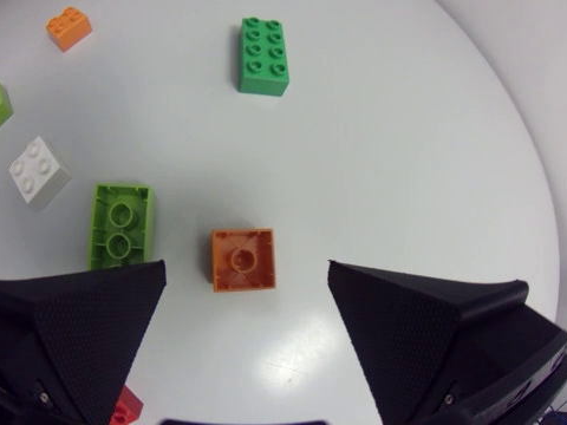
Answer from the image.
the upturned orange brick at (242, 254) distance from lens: 5.3 inches
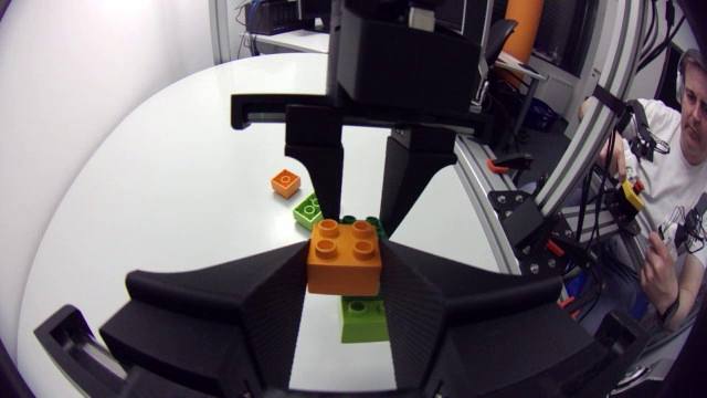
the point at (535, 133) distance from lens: 79.7 inches
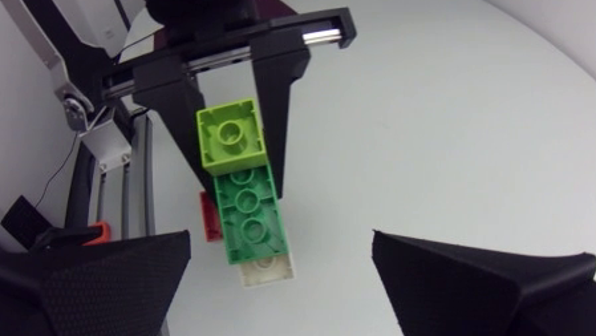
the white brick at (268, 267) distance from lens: 6.3 inches
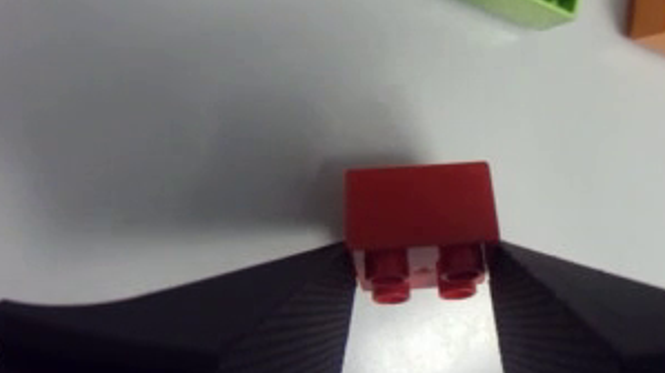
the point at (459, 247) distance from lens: 4.3 inches
